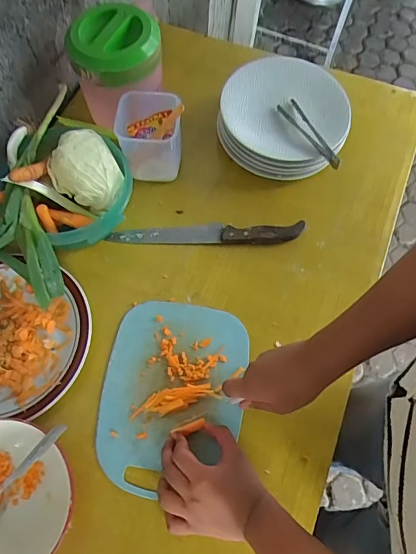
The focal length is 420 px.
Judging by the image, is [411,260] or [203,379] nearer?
[411,260]

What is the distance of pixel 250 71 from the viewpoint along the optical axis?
685mm

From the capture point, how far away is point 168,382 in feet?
1.803

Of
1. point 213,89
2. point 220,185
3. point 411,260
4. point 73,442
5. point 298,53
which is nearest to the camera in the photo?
point 411,260

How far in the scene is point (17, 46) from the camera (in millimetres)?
618

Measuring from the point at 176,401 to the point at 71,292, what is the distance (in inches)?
8.23

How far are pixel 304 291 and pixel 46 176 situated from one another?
0.402 metres

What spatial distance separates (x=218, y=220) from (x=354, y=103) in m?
0.315

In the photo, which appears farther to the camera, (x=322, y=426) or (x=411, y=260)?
(x=322, y=426)

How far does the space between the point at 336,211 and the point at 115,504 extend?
1.697 feet

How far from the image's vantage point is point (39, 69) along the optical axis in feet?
2.226

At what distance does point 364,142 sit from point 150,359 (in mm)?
506

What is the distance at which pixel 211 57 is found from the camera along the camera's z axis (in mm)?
801

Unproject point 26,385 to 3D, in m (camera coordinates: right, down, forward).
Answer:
(-0.234, 0.140, 0.531)

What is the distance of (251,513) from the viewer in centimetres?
44.5

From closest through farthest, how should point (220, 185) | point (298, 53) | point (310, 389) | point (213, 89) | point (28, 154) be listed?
point (310, 389) → point (28, 154) → point (220, 185) → point (213, 89) → point (298, 53)

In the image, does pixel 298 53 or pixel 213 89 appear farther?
pixel 298 53

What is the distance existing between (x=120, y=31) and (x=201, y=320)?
0.426 m

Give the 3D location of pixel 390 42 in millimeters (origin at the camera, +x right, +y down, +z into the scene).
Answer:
(802, -1031, 1913)

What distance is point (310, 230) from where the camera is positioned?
2.136ft

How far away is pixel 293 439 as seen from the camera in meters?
0.528

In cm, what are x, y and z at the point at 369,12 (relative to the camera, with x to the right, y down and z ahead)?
(76.3, -124.9, 205.6)

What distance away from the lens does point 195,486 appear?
0.452 meters
